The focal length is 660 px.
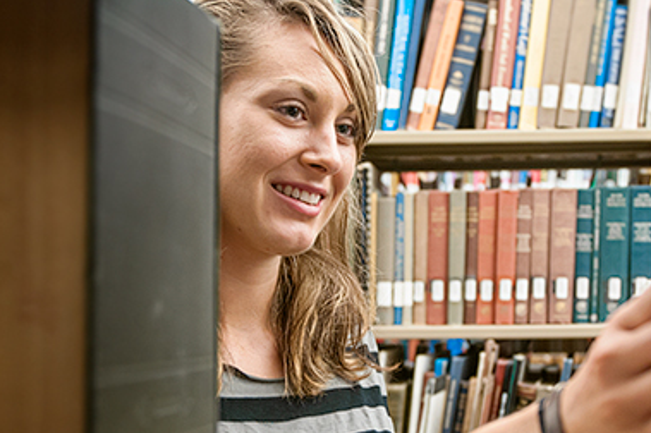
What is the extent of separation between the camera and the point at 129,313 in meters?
0.30

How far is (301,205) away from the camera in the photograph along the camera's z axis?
112 cm

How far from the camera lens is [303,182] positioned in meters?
1.12

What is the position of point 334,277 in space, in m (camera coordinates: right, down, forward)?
(0.02, 0.12, 1.30)

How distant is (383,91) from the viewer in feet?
5.22

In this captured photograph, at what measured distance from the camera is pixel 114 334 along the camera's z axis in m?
0.29

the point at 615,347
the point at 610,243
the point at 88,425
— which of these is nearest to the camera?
the point at 88,425

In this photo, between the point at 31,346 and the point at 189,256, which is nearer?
the point at 31,346

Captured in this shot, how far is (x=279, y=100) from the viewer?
108 cm

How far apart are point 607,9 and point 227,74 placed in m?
0.95

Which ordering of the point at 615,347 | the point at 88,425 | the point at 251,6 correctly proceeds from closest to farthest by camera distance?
the point at 88,425 → the point at 615,347 → the point at 251,6

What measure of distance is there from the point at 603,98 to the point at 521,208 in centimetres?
32

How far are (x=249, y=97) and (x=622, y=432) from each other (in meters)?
0.84

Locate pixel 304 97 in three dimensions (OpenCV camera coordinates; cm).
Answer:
(-3, -19, 109)

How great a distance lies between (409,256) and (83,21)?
1298 millimetres

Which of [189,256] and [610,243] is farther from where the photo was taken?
[610,243]

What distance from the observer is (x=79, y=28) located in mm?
293

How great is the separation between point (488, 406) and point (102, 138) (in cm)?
139

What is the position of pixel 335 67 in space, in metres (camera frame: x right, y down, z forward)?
(0.02, -0.24, 1.11)

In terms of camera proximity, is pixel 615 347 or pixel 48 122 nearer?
pixel 48 122

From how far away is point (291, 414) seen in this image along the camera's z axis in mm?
1038

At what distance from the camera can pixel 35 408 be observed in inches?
10.9

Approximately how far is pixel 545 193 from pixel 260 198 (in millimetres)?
750
